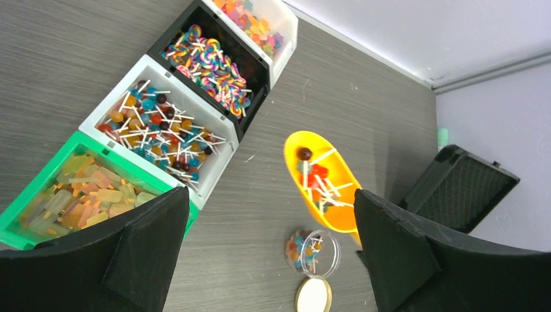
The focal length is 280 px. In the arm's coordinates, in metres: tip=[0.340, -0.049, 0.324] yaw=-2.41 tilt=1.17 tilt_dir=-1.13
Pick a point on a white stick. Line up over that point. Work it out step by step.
White stick: pixel (331, 151)
Spot straight below the gripper: (151, 206)
Offset right in the picture ≈ 0.116 m
Offset up in the picture ≈ 0.049 m
Picture right, in the arm's axes = (cos(yaw), sin(yaw)) = (cos(-2.41), sin(-2.41)) = (-0.744, -0.668)
Picture up, in the arm's axes = (-sin(yaw), cos(yaw)) = (0.668, -0.744)
Move = offset right * picture right + offset up * picture up = 0.116 * (-0.744, -0.668) + 0.049 * (0.668, -0.744) = (-0.054, -0.114) m
New position = tip + move = (0.340, -0.049) + (-0.054, -0.114) = (0.286, -0.163) m
Length of the move = sqrt((-0.054)^2 + (-0.114)^2) = 0.126 m
Lined up already (within 0.02 m)? 0.126 >= 0.02, so no
